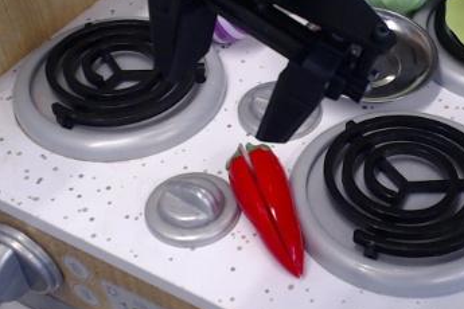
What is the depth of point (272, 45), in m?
0.295
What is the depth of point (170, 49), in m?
0.314
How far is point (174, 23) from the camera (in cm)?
30.3
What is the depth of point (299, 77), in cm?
28.4
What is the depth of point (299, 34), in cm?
29.0
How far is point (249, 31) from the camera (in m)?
0.297
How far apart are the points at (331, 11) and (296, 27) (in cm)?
2.1
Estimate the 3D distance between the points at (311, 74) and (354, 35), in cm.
2.1
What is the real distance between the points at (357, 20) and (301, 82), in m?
0.029
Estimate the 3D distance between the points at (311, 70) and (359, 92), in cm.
2.0
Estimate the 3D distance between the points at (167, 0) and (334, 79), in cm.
6.7
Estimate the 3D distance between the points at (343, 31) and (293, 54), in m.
0.021
